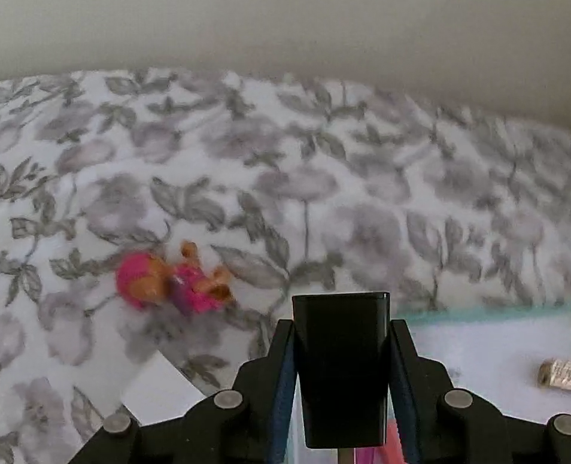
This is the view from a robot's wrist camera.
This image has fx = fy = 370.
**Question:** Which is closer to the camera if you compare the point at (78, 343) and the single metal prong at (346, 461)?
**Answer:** Pretty sure it's the single metal prong at (346, 461).

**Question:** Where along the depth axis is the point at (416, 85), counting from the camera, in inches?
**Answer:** The depth is 16.1 in.

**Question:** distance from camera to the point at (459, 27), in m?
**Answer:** Close to 0.343 m.

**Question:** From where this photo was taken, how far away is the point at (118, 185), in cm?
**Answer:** 29.2 cm or so.

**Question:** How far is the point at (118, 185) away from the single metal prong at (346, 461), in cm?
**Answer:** 27.1 cm

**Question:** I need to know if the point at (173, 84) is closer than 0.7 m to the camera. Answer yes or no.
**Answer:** Yes

